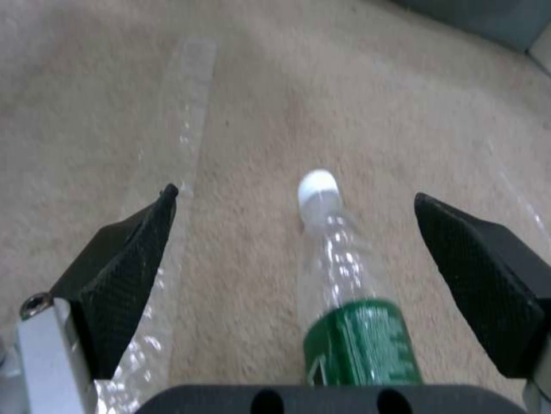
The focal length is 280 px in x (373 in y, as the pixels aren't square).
Q: What depth does the camera see the spot at pixel (293, 224) at in centimeters? Leave out the unit.
A: 24.3
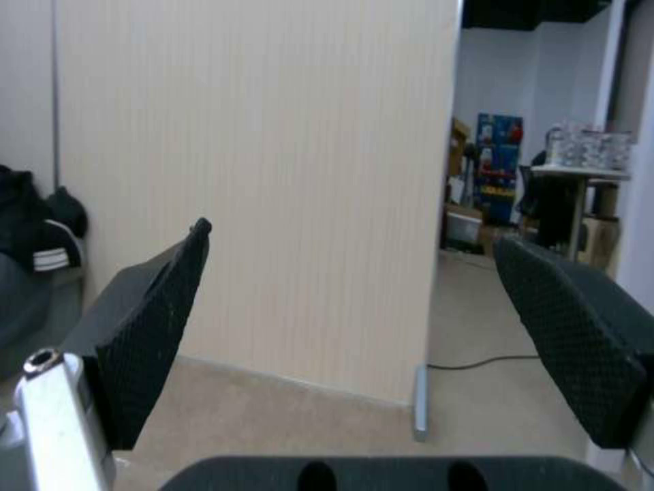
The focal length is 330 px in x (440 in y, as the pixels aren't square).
Q: What depth does the camera see the spot at pixel (381, 306) at in centimeters? Leave out the unit.
A: 100.9
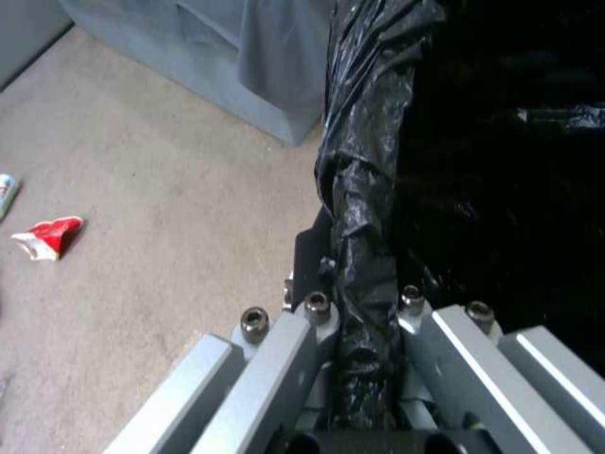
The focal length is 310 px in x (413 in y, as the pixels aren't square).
Q: What depth does the camera see the spot at pixel (32, 185) at in centimeters? Leave out the unit.
A: 89.6
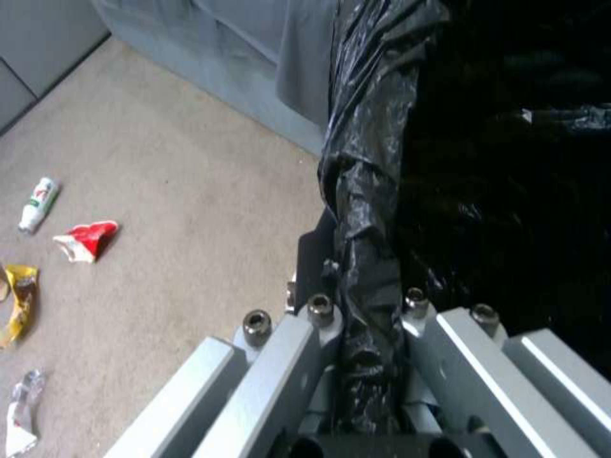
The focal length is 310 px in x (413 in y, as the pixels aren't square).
Q: What depth does the camera see the spot at pixel (113, 72) at in centimeters? Leave out the unit.
A: 123.7
